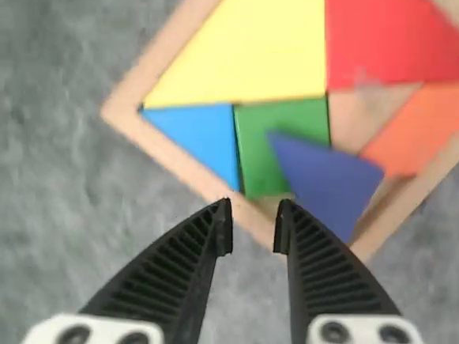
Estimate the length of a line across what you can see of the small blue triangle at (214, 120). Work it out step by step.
Actual size ≈ 2.4 cm
Edge pixels: (190, 152), (228, 103)
Size in pixels = sqrt((228 - 190)^2 + (152 - 103)^2) = 62 px
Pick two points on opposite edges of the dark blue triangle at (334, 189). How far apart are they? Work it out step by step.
Actual size ≈ 4.1 cm
Edge pixels: (278, 160), (367, 206)
Size in pixels = sqrt((367 - 278)^2 + (206 - 160)^2) = 100 px
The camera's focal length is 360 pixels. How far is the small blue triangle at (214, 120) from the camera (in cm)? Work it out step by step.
Depth = focal length * actual size / size in pixels = 360 * 2.4 / 62 = 13.9 cm
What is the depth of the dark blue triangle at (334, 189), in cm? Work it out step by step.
Depth = focal length * actual size / size in pixels = 360 * 4.1 / 100 = 14.8 cm
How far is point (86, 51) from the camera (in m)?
0.137
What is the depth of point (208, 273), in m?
0.104
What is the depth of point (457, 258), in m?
0.168
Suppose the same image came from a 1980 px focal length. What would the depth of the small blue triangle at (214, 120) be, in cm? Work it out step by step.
Depth = focal length * actual size / size in pixels = 1980 * 2.4 / 62 = 76.6 cm
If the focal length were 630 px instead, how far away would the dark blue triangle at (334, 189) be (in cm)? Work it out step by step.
Depth = focal length * actual size / size in pixels = 630 * 4.1 / 100 = 25.8 cm
